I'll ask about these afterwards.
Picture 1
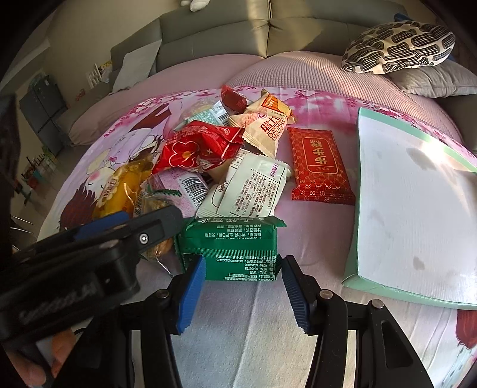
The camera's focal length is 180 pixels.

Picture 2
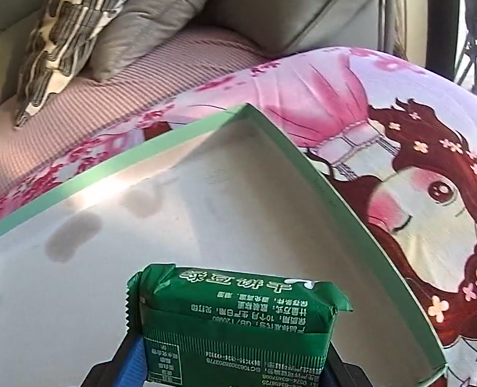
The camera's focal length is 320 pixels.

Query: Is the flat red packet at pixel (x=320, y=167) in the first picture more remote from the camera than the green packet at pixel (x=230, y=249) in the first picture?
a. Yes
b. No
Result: a. Yes
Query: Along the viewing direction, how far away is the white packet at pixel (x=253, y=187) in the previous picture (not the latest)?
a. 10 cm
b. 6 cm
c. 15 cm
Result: c. 15 cm
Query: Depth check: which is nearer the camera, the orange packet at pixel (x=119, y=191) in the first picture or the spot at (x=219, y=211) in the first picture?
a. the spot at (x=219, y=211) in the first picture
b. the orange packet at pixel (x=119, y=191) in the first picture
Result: a. the spot at (x=219, y=211) in the first picture
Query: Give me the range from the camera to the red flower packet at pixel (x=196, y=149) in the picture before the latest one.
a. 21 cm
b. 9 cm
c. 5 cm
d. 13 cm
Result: d. 13 cm
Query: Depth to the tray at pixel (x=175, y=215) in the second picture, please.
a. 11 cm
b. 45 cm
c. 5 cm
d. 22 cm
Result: d. 22 cm
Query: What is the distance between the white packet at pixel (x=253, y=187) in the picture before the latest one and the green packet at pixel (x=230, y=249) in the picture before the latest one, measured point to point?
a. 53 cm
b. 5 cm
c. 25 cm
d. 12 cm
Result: b. 5 cm
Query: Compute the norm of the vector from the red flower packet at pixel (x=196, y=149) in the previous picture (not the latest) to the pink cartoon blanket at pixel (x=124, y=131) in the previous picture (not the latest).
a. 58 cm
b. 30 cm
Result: b. 30 cm
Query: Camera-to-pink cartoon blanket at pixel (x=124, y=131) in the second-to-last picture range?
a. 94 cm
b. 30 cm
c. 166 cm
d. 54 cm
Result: b. 30 cm
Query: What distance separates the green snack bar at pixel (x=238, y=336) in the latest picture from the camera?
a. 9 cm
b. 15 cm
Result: a. 9 cm
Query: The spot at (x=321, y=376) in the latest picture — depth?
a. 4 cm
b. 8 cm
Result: b. 8 cm
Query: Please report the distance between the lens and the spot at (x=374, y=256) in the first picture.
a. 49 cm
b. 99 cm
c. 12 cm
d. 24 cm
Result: c. 12 cm
